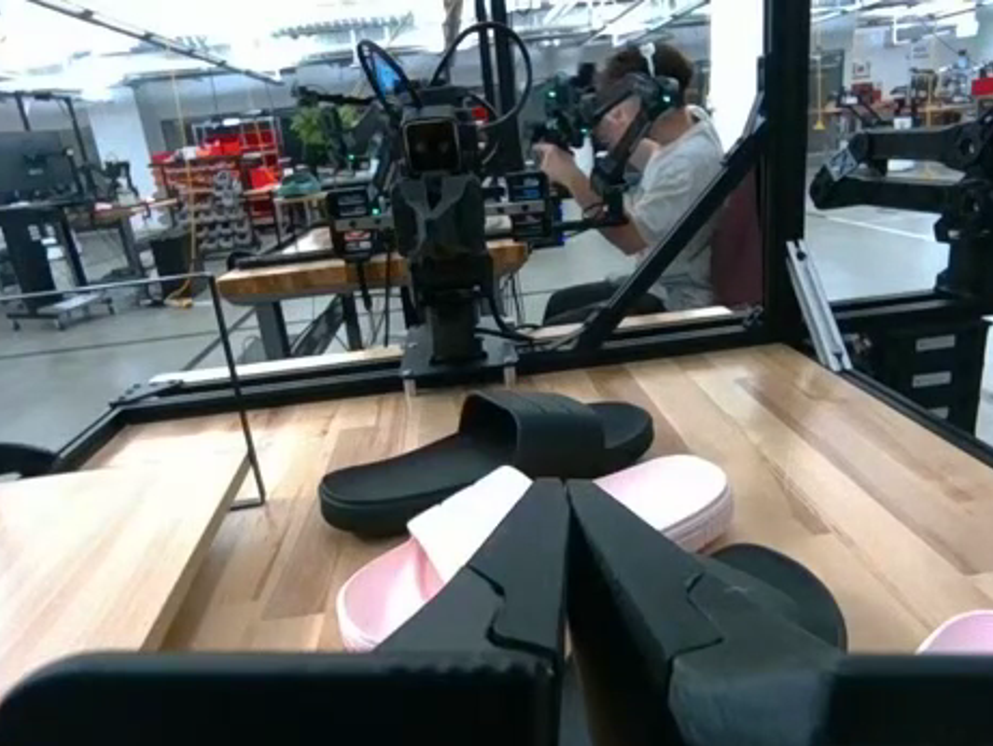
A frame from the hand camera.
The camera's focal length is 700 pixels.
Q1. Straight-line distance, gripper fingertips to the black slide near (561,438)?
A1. 397 mm

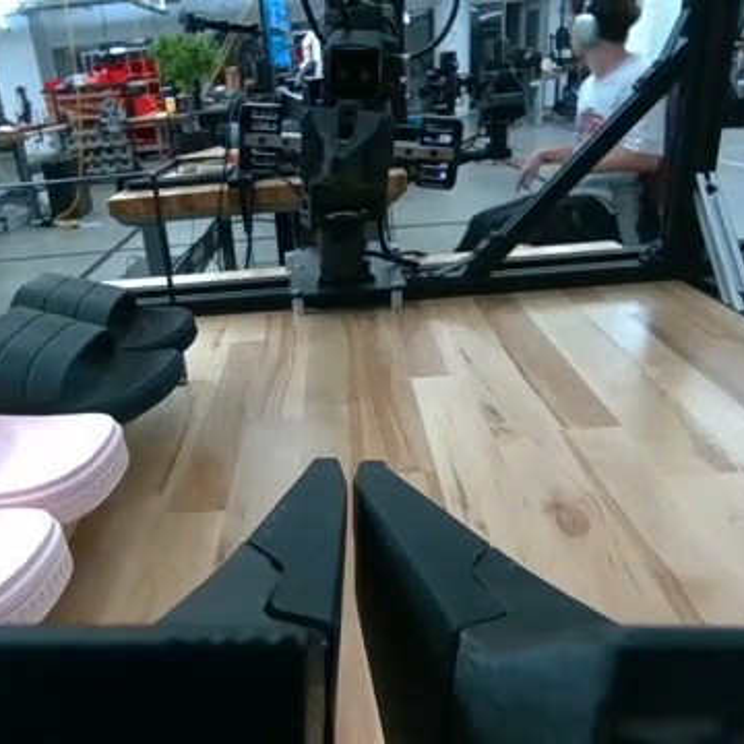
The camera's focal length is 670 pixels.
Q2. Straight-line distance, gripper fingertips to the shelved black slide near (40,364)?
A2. 343 mm

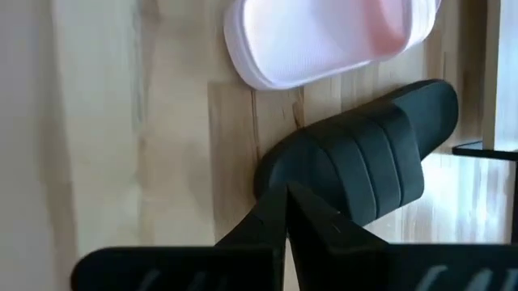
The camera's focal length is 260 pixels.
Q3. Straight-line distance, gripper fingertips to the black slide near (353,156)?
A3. 107 mm

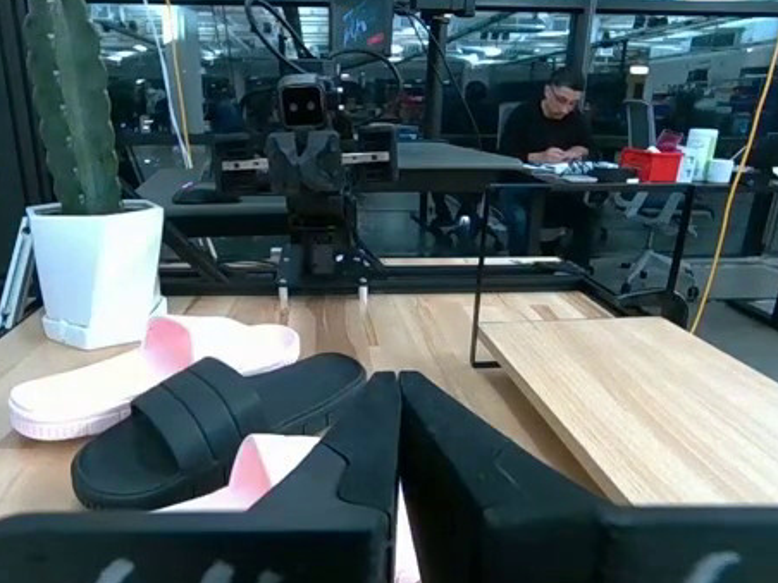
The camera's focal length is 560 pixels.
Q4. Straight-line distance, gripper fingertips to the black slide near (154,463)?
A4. 306 mm

